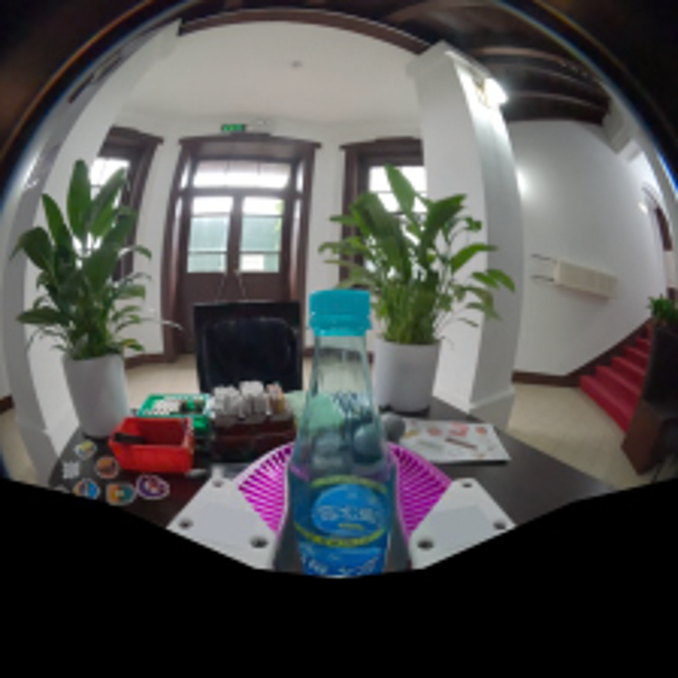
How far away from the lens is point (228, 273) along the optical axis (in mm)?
3410

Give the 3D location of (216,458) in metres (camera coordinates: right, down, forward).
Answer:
(-0.177, 0.172, 0.317)

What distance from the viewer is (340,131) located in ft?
10.288

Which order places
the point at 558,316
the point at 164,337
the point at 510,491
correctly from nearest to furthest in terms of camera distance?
the point at 510,491
the point at 558,316
the point at 164,337

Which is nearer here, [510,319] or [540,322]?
[510,319]

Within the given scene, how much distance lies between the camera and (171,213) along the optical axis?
266.6 cm

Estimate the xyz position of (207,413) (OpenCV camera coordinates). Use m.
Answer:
(-0.219, 0.124, 0.382)

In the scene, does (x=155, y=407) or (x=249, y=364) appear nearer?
(x=155, y=407)

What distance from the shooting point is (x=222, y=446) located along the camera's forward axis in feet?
1.080

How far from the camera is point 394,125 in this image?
2820 millimetres

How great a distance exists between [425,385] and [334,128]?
4210 millimetres

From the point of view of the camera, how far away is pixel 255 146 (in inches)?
113.70

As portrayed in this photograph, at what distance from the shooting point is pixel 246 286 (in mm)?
3539

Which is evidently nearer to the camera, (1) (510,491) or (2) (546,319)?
(1) (510,491)

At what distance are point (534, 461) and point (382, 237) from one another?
0.457 metres

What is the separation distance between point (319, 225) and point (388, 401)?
3.330m

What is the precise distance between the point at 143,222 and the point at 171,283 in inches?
39.48

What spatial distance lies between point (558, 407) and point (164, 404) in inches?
118.69

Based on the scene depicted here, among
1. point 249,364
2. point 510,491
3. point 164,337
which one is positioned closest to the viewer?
point 510,491

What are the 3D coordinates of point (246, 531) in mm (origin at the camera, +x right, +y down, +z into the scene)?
(-29, 60, 61)

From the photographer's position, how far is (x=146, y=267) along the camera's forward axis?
8.840 ft

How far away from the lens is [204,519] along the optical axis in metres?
0.062

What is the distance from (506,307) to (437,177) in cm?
73.4
